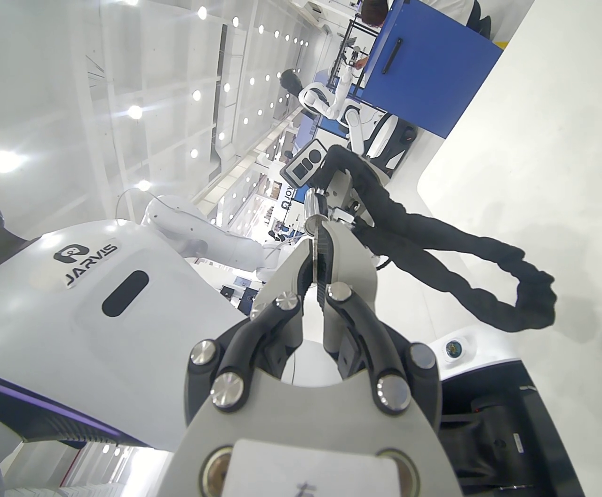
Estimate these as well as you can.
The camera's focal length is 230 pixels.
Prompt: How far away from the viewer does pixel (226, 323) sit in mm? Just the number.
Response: 385

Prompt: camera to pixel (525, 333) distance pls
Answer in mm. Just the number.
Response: 263

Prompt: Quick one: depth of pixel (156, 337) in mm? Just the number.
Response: 292

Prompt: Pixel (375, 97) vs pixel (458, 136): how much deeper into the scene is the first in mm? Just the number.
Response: 571

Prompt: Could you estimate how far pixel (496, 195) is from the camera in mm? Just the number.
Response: 380

